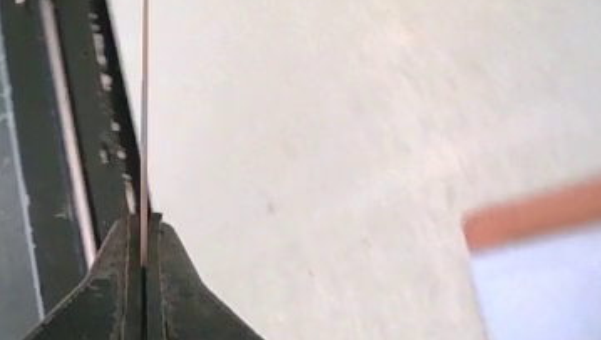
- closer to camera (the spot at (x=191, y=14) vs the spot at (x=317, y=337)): the spot at (x=317, y=337)
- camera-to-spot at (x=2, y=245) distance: 20.3 inches
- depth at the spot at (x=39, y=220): 18.8 inches
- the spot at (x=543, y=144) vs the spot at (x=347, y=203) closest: the spot at (x=543, y=144)
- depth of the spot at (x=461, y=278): 11.0 inches
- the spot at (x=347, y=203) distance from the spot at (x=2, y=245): 12.5 inches
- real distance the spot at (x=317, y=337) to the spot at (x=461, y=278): 2.9 inches
